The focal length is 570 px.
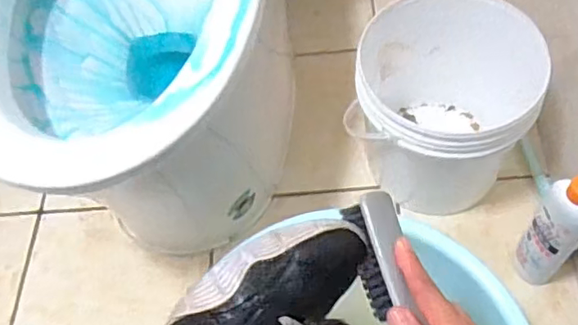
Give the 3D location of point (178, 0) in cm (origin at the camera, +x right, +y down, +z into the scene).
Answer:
(-16.4, -24.2, 85.5)

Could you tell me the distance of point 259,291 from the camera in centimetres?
38.3

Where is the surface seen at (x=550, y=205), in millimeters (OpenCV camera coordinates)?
(324, 53, 689)

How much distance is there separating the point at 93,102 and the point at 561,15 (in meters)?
0.694

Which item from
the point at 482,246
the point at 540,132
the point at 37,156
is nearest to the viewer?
the point at 37,156

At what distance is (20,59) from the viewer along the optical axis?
0.737 metres

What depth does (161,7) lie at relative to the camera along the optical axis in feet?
2.831

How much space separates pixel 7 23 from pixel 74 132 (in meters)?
0.158

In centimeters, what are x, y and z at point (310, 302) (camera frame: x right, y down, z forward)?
(1.5, 9.5, 39.2)

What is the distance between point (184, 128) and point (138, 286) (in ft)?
1.606

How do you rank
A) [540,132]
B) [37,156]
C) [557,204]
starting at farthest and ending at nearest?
1. [540,132]
2. [557,204]
3. [37,156]

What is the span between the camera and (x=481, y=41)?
806mm

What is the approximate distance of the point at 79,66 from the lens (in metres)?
0.790

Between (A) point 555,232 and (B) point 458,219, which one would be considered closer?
(A) point 555,232

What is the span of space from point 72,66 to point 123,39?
98 mm

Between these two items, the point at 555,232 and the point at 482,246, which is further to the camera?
the point at 482,246

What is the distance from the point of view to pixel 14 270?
953mm

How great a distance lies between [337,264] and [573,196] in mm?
370

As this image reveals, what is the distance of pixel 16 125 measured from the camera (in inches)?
23.53

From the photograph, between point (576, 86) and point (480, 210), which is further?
point (480, 210)

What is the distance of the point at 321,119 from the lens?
1.009 meters

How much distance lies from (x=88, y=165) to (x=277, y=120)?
46.1cm

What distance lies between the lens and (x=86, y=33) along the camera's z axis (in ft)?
2.681
